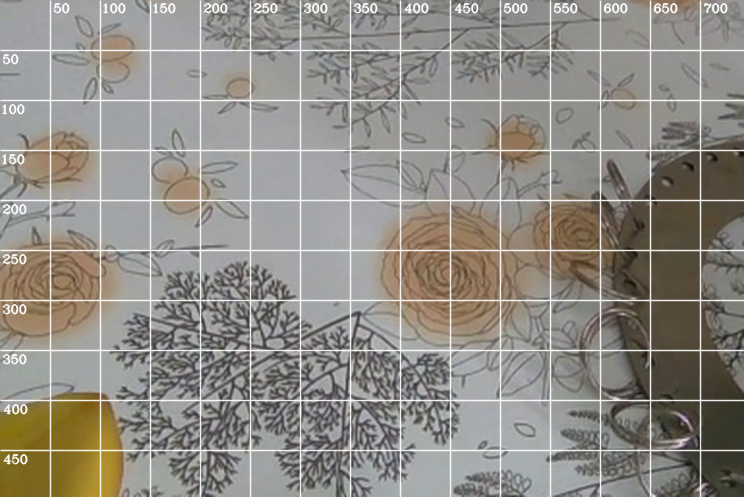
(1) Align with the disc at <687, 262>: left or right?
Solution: right
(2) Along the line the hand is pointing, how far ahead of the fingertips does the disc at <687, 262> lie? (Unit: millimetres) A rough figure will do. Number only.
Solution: 121
